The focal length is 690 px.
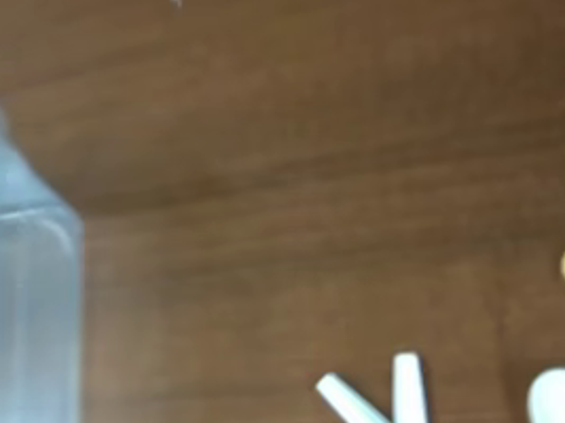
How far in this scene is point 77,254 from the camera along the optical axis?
35.0cm

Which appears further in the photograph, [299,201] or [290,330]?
[299,201]

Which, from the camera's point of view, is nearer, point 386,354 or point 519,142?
point 386,354

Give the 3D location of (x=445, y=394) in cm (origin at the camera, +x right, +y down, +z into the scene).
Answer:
(6.6, 7.6, 29.5)

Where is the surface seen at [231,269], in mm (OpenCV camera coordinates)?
(-25, 28, 333)

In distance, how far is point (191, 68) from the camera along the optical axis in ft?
1.25

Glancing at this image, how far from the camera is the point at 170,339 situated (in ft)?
1.06

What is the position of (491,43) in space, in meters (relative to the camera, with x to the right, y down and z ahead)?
(0.094, -0.077, 0.353)

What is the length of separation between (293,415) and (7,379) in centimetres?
14.8

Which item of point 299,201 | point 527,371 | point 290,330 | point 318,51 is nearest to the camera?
point 527,371

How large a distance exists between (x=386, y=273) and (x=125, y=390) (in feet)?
0.44

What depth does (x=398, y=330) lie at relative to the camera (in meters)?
0.31

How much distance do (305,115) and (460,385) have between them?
0.485 feet

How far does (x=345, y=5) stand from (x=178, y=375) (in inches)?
8.17

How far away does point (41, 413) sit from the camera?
32.0 cm

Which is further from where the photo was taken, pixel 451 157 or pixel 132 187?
pixel 132 187

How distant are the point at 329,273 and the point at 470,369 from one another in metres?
0.07

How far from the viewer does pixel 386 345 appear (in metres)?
0.31

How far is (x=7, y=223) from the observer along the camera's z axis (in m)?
0.36

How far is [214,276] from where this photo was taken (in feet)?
1.09

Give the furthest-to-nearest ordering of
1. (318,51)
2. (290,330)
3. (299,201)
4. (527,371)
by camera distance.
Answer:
(318,51) → (299,201) → (290,330) → (527,371)

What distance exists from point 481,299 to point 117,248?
173mm

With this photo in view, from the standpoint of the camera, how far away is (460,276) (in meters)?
0.31
